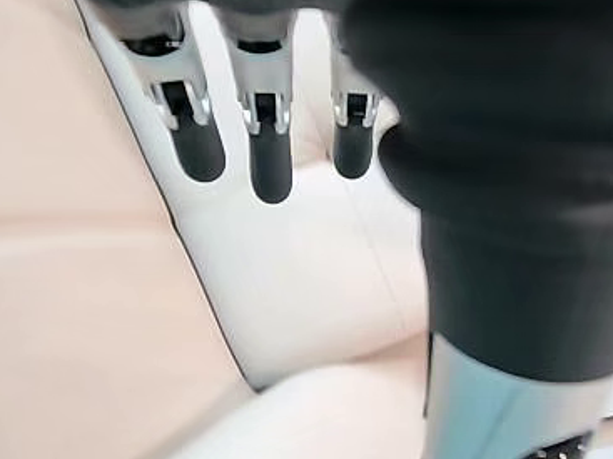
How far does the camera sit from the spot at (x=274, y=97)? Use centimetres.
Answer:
16.0 cm
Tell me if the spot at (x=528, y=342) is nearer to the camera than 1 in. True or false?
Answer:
false
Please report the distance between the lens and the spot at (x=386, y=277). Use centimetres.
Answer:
49.2 cm
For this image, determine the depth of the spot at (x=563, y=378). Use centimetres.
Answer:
6.0 cm
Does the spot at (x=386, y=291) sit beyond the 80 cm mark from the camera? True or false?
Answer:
false
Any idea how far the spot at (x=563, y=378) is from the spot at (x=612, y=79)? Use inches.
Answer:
1.4 in
